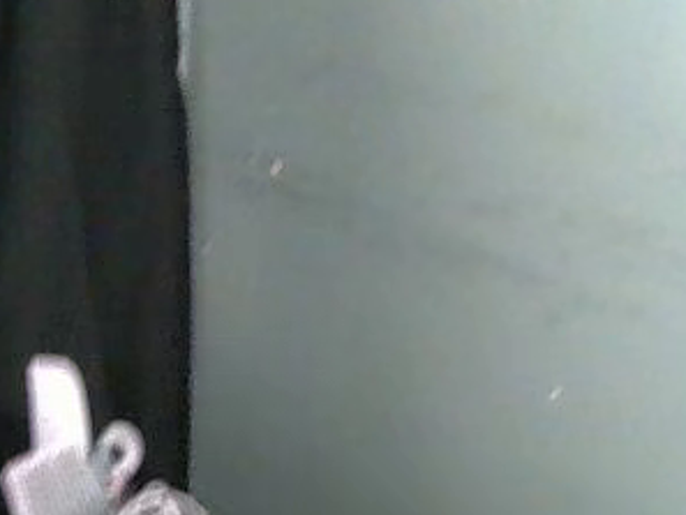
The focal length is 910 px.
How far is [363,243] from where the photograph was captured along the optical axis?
0.882 metres

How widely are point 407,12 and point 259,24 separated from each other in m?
0.160

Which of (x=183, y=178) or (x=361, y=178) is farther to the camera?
(x=183, y=178)

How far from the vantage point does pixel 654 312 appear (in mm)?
747

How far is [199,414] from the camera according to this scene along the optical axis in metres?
1.075

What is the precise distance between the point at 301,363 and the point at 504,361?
23.4 cm

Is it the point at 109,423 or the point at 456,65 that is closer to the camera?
the point at 456,65

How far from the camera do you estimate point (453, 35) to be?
2.539 feet

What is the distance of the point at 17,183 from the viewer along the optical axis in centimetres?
89.3

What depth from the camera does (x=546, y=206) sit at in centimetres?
77.2

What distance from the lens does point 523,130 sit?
30.08 inches

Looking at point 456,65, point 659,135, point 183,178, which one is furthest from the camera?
point 183,178

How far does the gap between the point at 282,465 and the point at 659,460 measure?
42.3 centimetres

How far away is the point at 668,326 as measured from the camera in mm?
744

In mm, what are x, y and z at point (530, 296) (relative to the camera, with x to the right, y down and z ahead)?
(165, 35, 803)

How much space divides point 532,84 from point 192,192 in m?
0.399

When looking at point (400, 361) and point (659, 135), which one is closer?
point (659, 135)

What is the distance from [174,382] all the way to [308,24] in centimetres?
43.2

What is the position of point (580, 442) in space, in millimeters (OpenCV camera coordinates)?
(213, 166, 814)

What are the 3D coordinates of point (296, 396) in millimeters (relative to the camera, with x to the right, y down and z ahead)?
(-50, 150, 984)

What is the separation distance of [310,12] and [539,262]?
309 mm

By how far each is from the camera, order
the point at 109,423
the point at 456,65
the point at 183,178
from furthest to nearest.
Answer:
the point at 109,423 > the point at 183,178 > the point at 456,65

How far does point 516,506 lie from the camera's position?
0.872 m
